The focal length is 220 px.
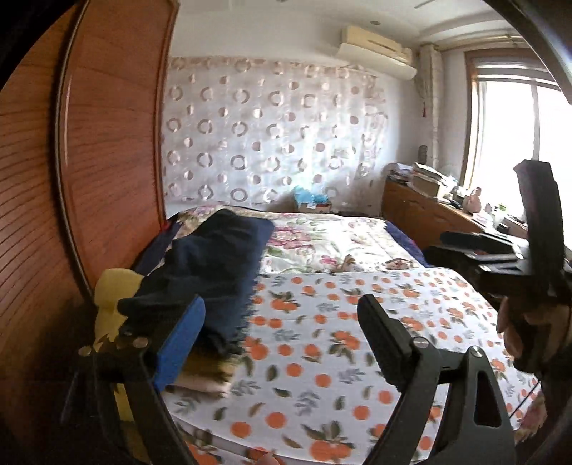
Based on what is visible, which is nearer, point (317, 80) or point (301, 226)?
point (301, 226)

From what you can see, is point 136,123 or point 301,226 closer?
point 136,123

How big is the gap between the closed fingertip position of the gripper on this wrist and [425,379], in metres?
0.094

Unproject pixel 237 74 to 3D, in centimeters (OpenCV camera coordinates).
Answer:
(-36.4, -147.8, 150.2)

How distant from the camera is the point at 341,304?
1.131 feet

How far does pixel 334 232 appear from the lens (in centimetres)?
125.7

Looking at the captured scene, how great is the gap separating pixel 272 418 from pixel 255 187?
6.402ft

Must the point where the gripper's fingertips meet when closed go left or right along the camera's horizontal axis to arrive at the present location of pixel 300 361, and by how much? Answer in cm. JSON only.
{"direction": "right", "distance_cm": 2.6}

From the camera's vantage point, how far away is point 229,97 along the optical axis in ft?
5.228

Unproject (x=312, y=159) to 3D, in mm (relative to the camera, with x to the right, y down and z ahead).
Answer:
(304, -776, 1938)

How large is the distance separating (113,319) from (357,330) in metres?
0.423

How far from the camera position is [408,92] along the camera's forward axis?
5.485ft

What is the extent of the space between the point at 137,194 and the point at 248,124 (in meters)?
1.311

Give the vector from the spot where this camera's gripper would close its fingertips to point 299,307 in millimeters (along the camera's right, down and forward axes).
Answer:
(31, 65, 204)

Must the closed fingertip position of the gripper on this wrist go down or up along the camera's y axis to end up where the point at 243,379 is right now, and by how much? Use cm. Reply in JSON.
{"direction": "down", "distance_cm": 12.0}

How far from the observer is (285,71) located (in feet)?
5.034

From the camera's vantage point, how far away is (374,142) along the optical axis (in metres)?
1.913

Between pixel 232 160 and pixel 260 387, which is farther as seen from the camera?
pixel 232 160

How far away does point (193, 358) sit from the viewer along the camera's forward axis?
0.189 metres

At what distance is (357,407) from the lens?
0.183 metres

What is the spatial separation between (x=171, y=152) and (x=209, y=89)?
664 mm

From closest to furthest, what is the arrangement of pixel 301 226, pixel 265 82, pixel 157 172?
pixel 157 172, pixel 301 226, pixel 265 82

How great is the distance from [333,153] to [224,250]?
1.923m

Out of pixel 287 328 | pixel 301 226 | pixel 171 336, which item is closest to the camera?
pixel 171 336

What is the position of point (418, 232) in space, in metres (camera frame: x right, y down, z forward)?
(1.223, -0.091, 1.668)

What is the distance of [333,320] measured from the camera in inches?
12.25

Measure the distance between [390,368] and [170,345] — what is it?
0.287ft
